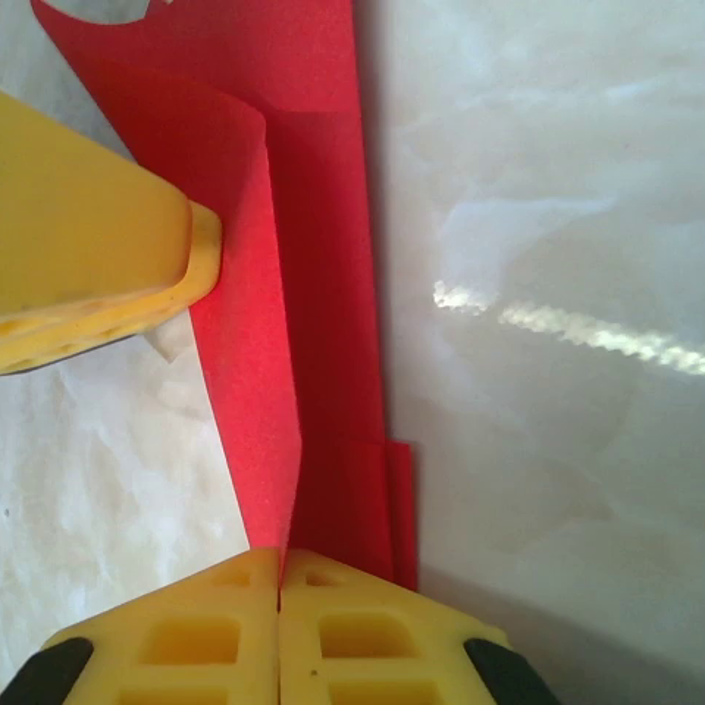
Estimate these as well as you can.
**Question:** Let me know the depth of the red sheet at 231,96. Measure in meters. Tell me briefly.
**Answer:** 0.103 m, roughly.

**Question:** My fingers vs the red sheet at 231,96: how far apart, left to right (meters)? Tell me briefly.
**Answer:** Around 0.009 m left.

